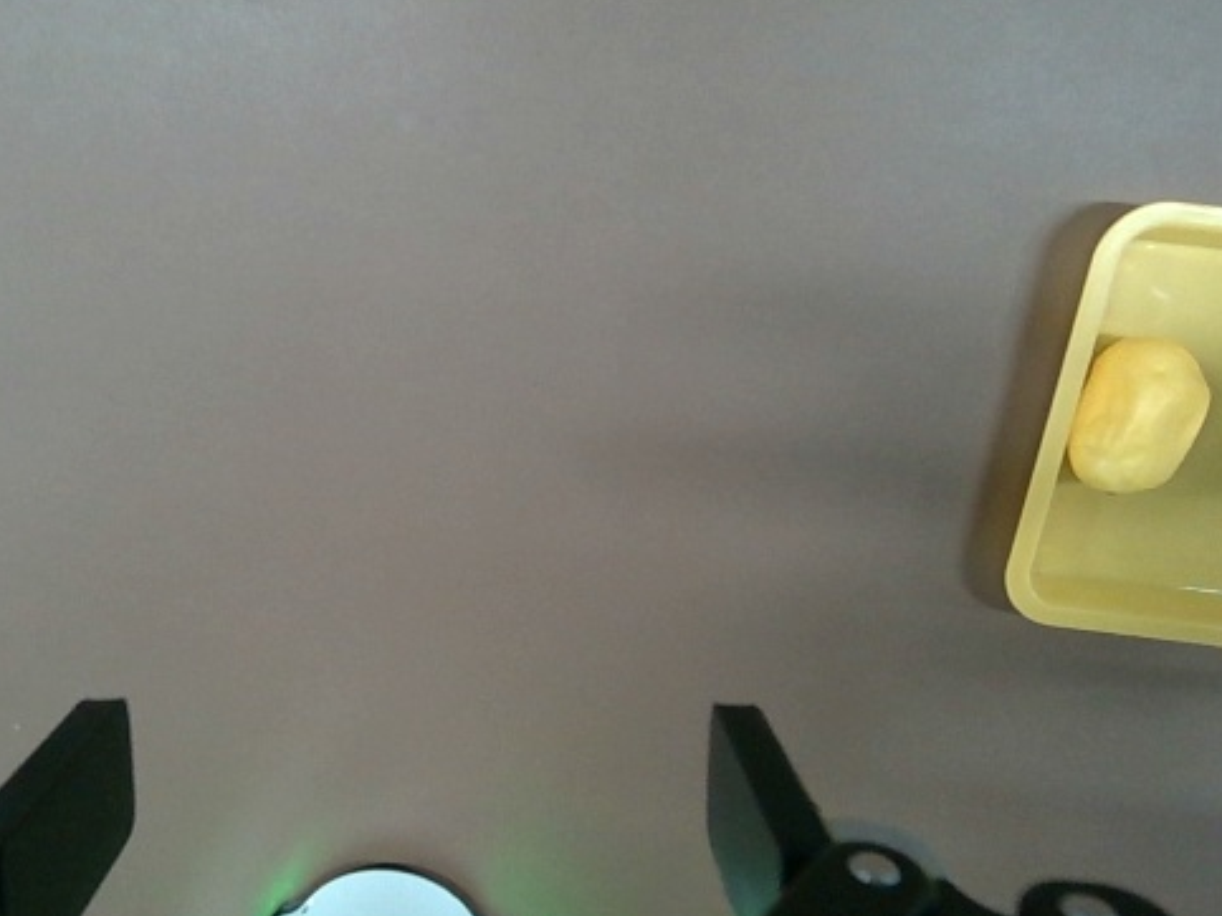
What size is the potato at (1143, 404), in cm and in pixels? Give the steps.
Actual size ≈ 8.9 cm
Opposite edges: (1114, 492), (1165, 340)
Apparent size = sqrt((1165 - 1114)^2 + (492 - 340)^2) = 160 px
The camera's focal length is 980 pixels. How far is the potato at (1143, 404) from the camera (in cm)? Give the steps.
Distance from the camera = focal length * actual size / apparent size = 980 * 8.9 / 160 = 54.5 cm
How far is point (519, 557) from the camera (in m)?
0.64
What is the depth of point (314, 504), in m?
0.64
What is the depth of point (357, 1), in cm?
55.7
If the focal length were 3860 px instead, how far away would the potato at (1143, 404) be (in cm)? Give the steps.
Distance from the camera = focal length * actual size / apparent size = 3860 * 8.9 / 160 = 214.7 cm
